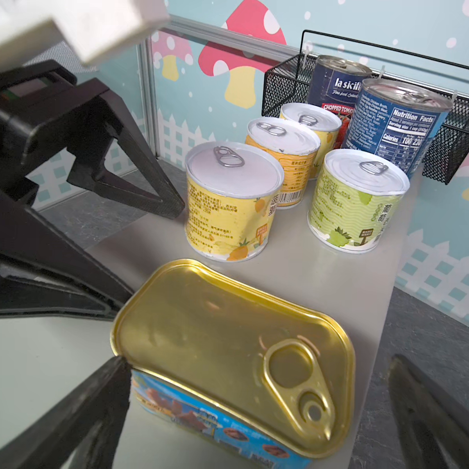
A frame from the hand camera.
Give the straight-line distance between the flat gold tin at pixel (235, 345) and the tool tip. 20 millimetres
